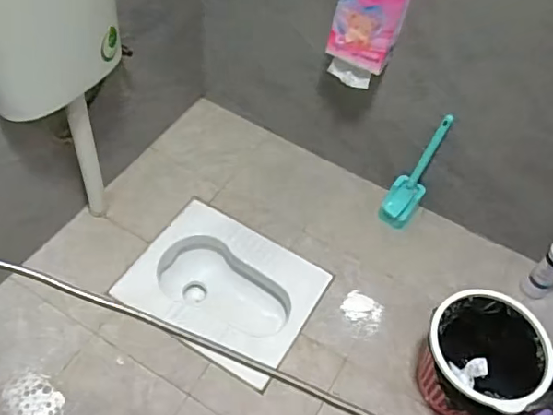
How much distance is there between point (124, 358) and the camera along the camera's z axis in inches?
54.23

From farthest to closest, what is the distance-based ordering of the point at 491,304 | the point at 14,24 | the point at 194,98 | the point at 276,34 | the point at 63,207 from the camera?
the point at 194,98, the point at 276,34, the point at 63,207, the point at 491,304, the point at 14,24

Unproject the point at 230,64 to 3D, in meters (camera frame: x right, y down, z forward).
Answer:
(-0.160, -0.503, 1.836)

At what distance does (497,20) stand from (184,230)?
1068 millimetres

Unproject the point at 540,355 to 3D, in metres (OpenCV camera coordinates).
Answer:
(0.605, 0.339, 1.200)

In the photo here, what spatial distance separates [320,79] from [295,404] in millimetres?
1010

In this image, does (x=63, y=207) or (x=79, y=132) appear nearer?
(x=79, y=132)

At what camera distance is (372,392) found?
1417 mm

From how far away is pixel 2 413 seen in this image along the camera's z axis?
4.305ft

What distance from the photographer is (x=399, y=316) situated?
5.059 ft

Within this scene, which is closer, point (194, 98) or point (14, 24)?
point (14, 24)

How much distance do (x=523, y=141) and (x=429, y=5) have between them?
45.9cm

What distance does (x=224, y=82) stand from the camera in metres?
1.881

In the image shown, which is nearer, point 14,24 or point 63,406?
point 14,24

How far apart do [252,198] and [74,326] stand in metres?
0.692

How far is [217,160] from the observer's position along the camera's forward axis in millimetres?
1866

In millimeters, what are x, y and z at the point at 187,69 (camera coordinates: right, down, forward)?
(-308, -477, 1813)

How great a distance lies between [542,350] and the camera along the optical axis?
1.198m

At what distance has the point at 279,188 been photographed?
5.996 feet

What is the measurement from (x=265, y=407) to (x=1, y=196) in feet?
2.864

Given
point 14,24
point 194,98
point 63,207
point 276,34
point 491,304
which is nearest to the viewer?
point 14,24

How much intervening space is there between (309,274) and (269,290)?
150 millimetres

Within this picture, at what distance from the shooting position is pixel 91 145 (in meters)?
1.438
